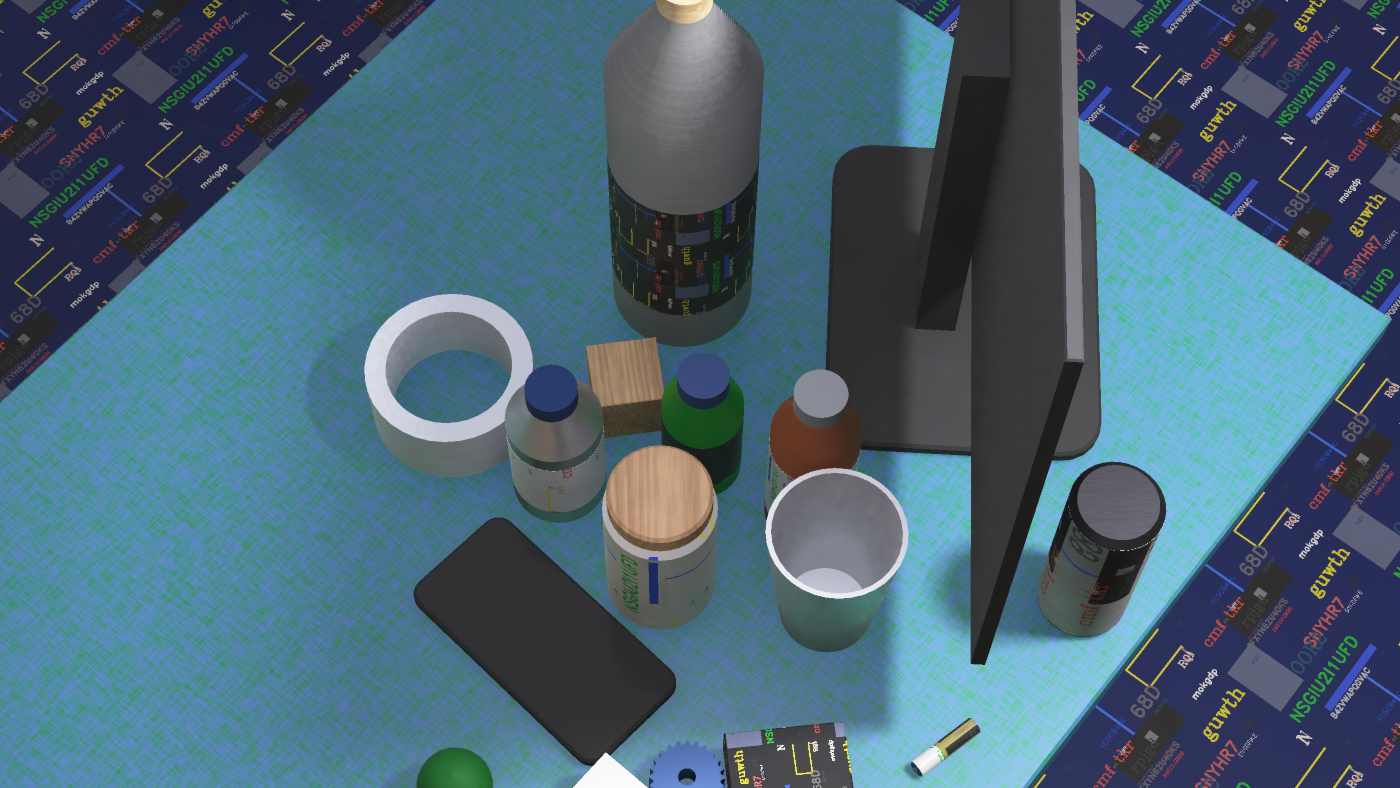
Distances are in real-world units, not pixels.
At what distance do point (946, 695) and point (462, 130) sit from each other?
19.44 inches

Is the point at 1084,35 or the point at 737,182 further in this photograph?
the point at 1084,35

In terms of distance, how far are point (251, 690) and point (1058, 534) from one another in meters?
0.472

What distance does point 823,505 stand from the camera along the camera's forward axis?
4.341ft

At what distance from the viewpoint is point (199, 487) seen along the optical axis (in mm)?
1408

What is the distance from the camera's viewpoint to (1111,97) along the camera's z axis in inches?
100.23

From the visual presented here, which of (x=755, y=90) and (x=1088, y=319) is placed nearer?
(x=755, y=90)

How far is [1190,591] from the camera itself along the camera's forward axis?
227.4 centimetres

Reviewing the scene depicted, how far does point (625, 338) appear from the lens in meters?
1.459

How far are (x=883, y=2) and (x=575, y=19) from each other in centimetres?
21.0

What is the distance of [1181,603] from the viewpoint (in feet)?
7.439

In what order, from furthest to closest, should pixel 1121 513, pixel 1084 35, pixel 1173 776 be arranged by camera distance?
pixel 1084 35 → pixel 1173 776 → pixel 1121 513

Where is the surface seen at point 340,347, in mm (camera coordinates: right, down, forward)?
(-225, -29, 1454)

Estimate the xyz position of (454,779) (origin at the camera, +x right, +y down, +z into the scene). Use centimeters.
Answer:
(-13.5, 21.2, 128.0)

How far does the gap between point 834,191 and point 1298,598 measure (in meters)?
0.976

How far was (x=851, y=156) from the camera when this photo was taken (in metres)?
1.512

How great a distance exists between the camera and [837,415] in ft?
4.163

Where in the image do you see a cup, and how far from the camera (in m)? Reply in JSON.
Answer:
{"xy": [833, 554], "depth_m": 1.369}
